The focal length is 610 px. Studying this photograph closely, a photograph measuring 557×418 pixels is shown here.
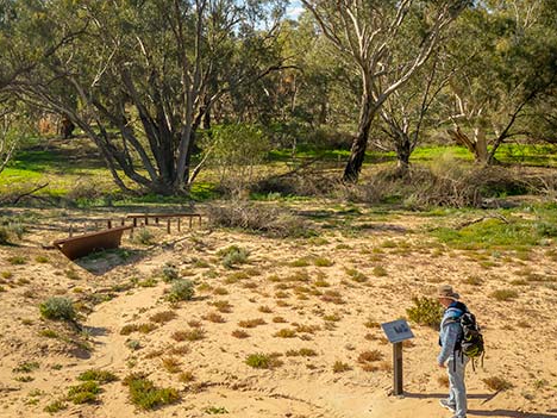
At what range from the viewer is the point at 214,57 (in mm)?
33277

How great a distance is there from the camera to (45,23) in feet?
84.7

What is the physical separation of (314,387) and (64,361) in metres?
4.37

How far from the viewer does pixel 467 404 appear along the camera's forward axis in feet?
27.7

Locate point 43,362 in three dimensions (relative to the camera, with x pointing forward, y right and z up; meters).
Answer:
(10.36, -3.96, -2.59)

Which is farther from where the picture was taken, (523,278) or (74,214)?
(74,214)

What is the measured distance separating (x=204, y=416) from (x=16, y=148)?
102ft

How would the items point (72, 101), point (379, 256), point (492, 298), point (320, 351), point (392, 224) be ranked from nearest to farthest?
point (320, 351) < point (492, 298) < point (379, 256) < point (392, 224) < point (72, 101)

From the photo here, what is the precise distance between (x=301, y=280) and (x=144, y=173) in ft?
93.4

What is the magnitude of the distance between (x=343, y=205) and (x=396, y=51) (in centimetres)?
1317

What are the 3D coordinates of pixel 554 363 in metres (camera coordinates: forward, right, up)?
(9.49, 4.36, -2.45)

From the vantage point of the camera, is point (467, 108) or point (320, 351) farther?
point (467, 108)

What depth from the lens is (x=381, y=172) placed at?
97.2 feet

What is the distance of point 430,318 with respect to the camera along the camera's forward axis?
1137cm

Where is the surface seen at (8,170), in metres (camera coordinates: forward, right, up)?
(41.29, -18.04, 2.55)

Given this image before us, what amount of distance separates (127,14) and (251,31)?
786 centimetres

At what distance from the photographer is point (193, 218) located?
22520mm

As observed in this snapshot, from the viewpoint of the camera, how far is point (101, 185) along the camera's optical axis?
35.8m

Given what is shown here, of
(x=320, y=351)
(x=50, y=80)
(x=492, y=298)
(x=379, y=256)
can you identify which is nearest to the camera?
(x=320, y=351)

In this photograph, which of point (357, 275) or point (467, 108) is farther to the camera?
point (467, 108)

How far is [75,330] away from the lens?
11731mm

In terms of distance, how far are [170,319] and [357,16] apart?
24152 millimetres

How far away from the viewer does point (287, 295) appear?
1333cm
